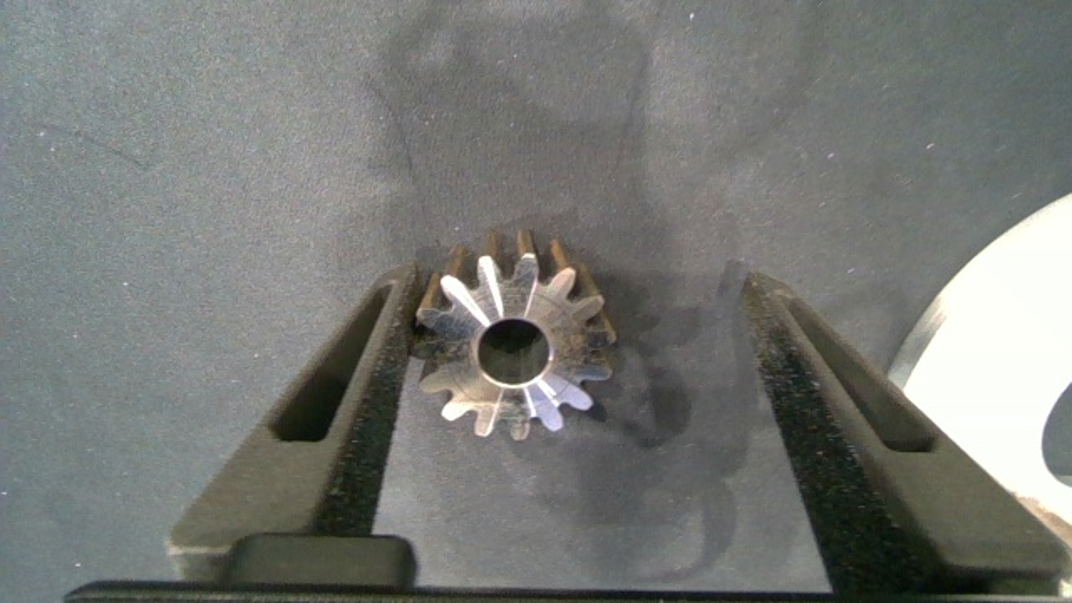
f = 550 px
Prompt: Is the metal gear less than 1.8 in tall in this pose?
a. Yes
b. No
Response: a.

